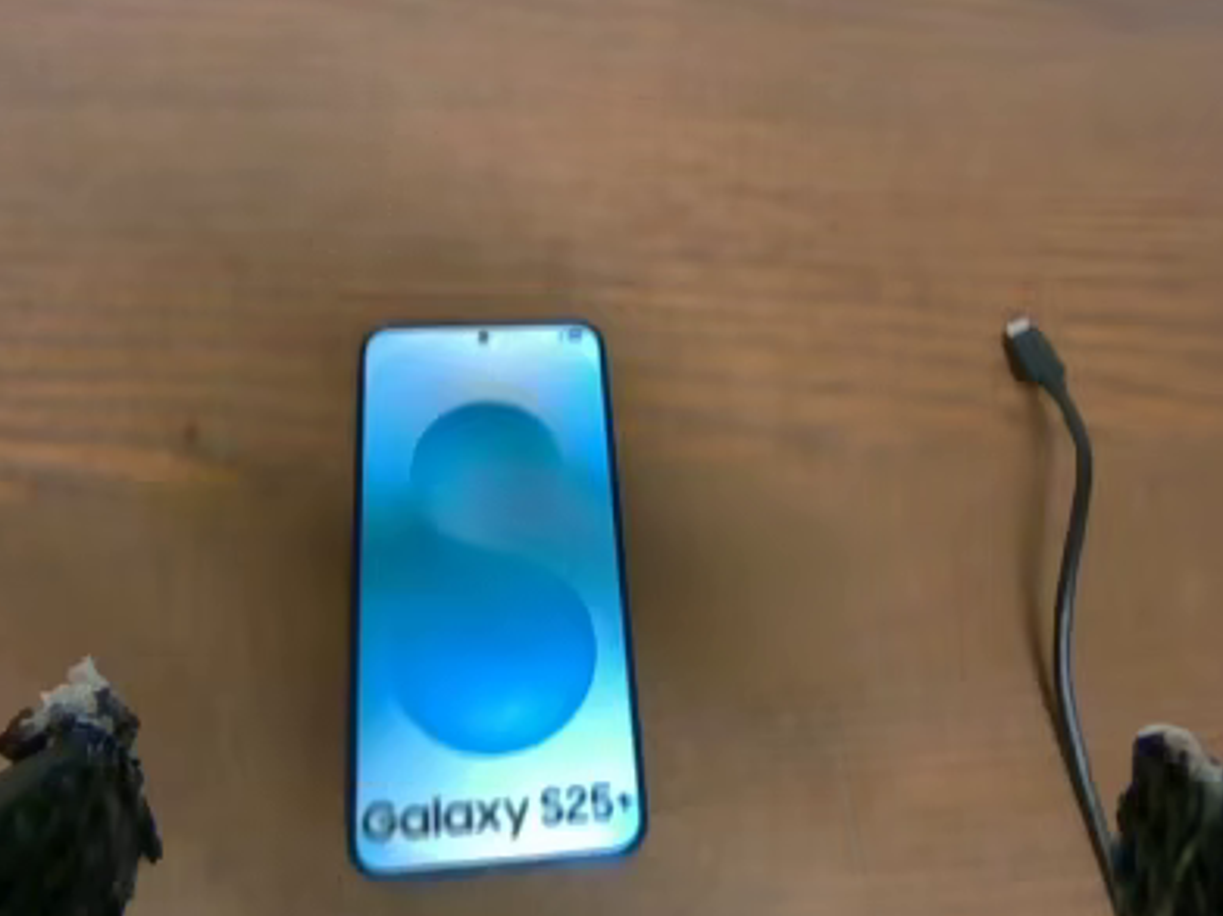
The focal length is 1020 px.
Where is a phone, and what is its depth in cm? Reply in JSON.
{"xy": [495, 783], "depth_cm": 26.2}
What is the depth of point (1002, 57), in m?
0.42
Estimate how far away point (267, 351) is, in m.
0.32
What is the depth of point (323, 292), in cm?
32.8
